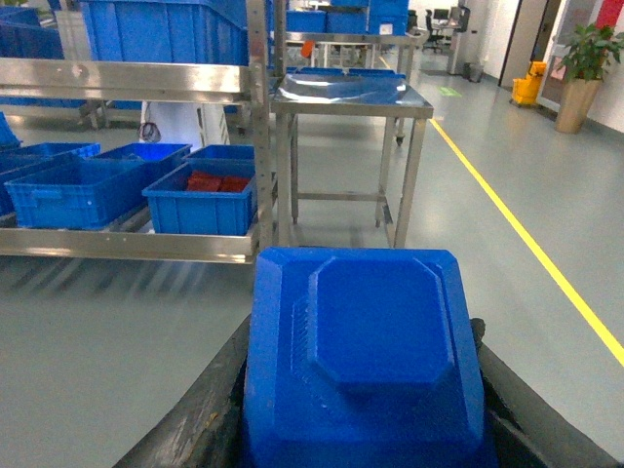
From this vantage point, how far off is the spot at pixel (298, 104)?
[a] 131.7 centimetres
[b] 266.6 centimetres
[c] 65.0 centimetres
a
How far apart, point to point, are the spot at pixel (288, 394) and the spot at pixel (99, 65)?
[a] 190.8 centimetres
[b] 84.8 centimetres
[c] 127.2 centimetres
c
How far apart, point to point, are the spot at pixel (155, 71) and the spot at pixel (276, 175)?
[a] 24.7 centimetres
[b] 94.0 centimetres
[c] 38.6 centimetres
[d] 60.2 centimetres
d
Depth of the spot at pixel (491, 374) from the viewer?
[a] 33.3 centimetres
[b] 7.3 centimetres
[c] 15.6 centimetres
b
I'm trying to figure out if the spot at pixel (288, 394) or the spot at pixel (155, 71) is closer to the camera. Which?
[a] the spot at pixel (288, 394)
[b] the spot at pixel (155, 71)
a
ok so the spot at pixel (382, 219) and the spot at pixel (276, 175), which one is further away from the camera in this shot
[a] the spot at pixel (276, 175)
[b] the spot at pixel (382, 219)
b
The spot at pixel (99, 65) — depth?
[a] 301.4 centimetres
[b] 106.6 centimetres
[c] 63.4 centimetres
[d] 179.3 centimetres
b
